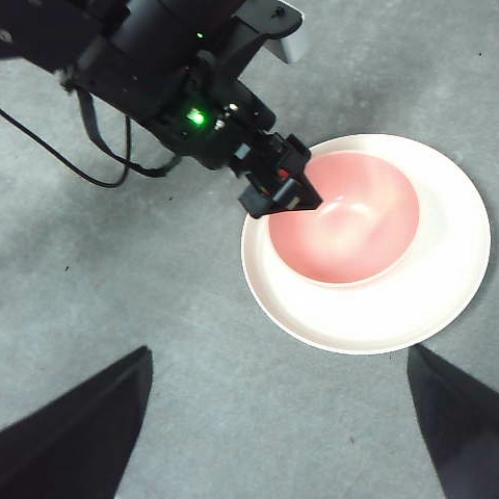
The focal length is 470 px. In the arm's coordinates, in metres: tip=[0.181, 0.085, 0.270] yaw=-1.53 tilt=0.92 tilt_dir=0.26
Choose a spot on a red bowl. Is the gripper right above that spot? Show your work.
Red bowl: at (362, 228)
Where the gripper would land: (373, 461)
Error right in the image ≈ 0.008 m (measured in the arm's xy plane; from this camera angle, the point appears left of the landing spot)
Error up in the image ≈ 0.188 m
Image right, in the arm's axes = (cos(yaw), sin(yaw)) = (cos(-1.53), sin(-1.53)) = (0.041, -0.999)
Image up, in the arm's axes = (-sin(yaw), cos(yaw)) = (0.999, 0.041)
Move = error right * image right + error up * image up = 0.008 * (0.041, -0.999) + 0.188 * (0.999, 0.041) = (0.188, 0.000) m
Target = tip + move = (0.181, 0.085) + (0.188, 0.000) = (0.369, 0.085) m
Length of the move = sqrt(0.188^2 + 0.000^2) = 0.188 m
Lined up (within 0.02 m)? 0.188 >= 0.02, so no
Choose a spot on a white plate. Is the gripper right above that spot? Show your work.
White plate: at (390, 312)
Where the gripper would land: (373, 461)
Error right in the image ≈ 0.023 m
Error up in the image ≈ 0.107 m
Image right, in the arm's axes = (cos(yaw), sin(yaw)) = (cos(-1.53), sin(-1.53)) = (0.041, -0.999)
Image up, in the arm's axes = (-sin(yaw), cos(yaw)) = (0.999, 0.041)
Move = error right * image right + error up * image up = 0.023 * (0.041, -0.999) + 0.107 * (0.999, 0.041) = (0.108, -0.019) m
Target = tip + move = (0.181, 0.085) + (0.108, -0.019) = (0.289, 0.066) m
Length of the move = sqrt(0.108^2 + (-0.019)^2) = 0.110 m
Lined up (within 0.02 m)? 0.110 >= 0.02, so no
